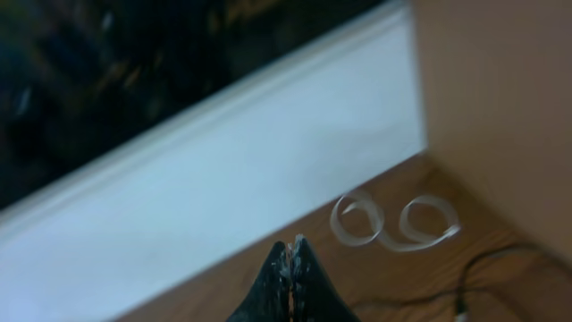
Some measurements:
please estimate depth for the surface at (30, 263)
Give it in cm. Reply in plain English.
The camera sees the surface at (30, 263) at a depth of 60.8 cm.
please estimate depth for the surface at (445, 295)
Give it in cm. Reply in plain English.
The camera sees the surface at (445, 295) at a depth of 51.1 cm.
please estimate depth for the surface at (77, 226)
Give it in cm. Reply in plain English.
The camera sees the surface at (77, 226) at a depth of 58.8 cm.
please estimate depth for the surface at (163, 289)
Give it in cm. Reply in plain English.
The camera sees the surface at (163, 289) at a depth of 74.5 cm.
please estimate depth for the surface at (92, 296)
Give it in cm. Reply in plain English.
The camera sees the surface at (92, 296) at a depth of 72.2 cm.
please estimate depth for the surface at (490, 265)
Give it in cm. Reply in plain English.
The camera sees the surface at (490, 265) at a depth of 51.7 cm.
